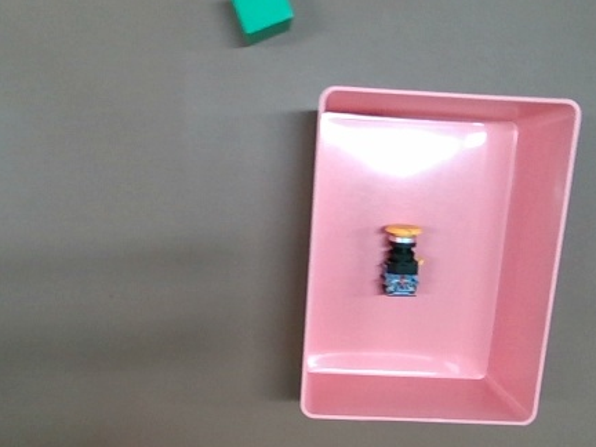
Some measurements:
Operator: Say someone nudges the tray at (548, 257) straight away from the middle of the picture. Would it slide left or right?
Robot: right
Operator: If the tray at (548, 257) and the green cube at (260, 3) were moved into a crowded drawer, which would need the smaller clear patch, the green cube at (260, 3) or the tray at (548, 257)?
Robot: the green cube
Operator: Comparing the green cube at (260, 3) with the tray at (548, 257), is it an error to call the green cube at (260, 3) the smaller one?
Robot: no
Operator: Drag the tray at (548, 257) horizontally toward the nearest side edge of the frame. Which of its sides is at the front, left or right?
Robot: right
